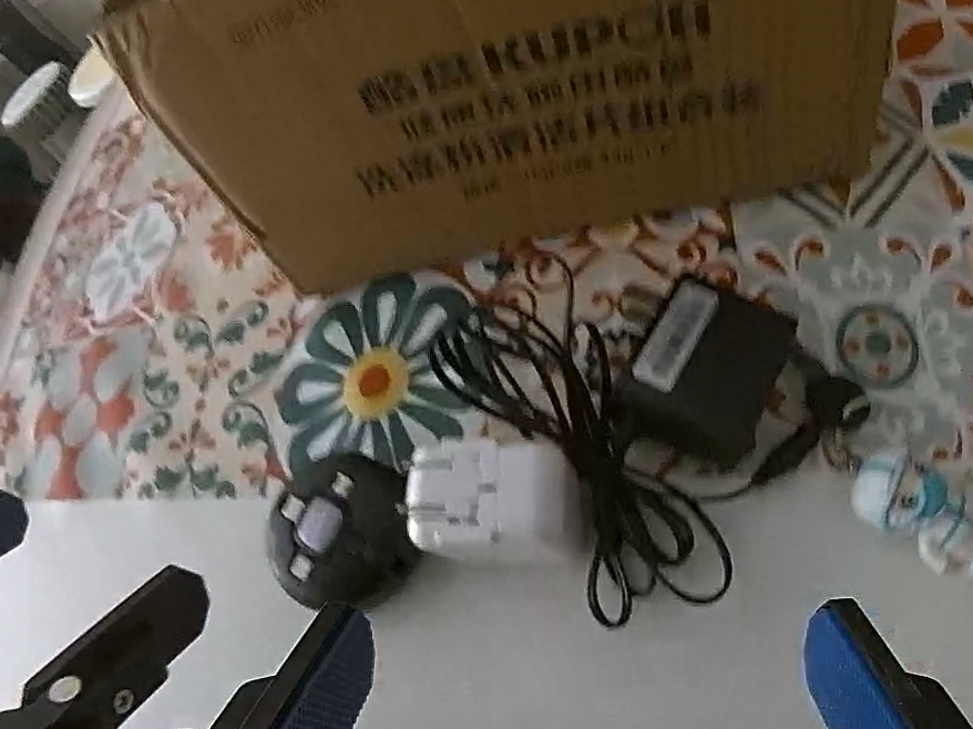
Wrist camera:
The physical length of the white charger comes to roughly 5 cm.
The direct distance between the cardboard box at [535, 36] and the white charger at [492, 501] works out to 13 cm.
A grasp on the white charger requires a jaw opening of about 3 cm.
From the lens, the white charger is about 18 cm away.
